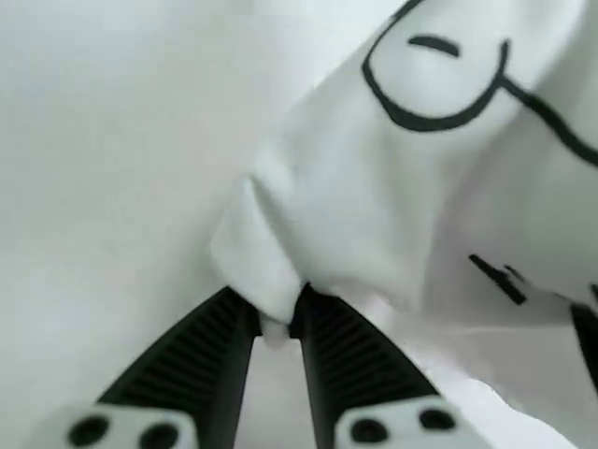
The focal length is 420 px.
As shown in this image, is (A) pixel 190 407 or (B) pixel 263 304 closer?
(A) pixel 190 407

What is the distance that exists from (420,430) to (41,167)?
0.194 m

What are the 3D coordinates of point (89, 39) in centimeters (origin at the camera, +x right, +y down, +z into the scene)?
(-9.4, -8.3, 19.0)

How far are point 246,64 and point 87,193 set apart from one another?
9.5cm

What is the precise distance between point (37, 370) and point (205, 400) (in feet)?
0.539

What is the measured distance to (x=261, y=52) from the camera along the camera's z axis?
7.75 inches

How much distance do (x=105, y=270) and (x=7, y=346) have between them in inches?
2.32

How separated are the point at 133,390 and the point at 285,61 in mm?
160

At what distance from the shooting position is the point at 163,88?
0.194 meters

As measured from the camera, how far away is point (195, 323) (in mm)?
106

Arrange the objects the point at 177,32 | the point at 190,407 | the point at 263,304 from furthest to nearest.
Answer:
1. the point at 177,32
2. the point at 263,304
3. the point at 190,407

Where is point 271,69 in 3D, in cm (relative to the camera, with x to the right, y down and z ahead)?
(-1.3, -7.3, 19.8)

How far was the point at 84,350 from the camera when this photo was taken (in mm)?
204

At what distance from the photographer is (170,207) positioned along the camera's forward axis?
0.200 m

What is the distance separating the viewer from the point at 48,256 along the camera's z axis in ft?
0.650

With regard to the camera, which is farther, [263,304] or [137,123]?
[137,123]

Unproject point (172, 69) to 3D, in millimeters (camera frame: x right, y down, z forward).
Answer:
(-58, -71, 194)

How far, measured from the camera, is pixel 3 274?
0.197m

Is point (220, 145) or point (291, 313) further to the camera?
point (220, 145)

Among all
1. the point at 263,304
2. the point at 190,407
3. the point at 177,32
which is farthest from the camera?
the point at 177,32

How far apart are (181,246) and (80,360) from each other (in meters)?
0.074

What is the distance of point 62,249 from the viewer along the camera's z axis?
0.650ft

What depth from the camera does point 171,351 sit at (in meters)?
0.096
